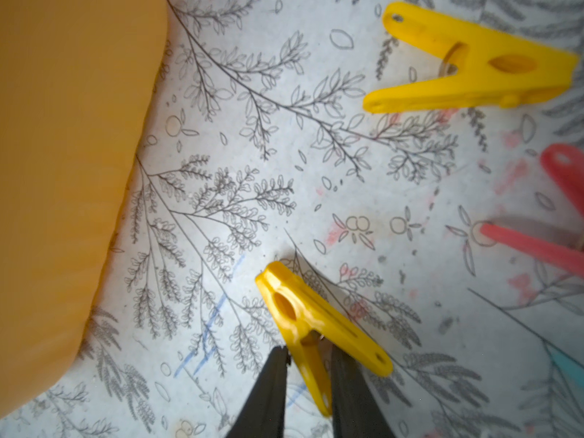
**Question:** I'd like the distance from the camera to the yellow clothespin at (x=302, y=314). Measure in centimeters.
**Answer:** 8.9

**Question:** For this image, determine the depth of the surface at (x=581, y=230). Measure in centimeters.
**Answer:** 7.0

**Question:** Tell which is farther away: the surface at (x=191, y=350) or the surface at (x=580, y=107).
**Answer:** surface at (x=191, y=350)

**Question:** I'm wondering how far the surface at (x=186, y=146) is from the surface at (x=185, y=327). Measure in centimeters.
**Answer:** 8.0

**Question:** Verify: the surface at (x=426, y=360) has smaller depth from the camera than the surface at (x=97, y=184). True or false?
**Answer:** True

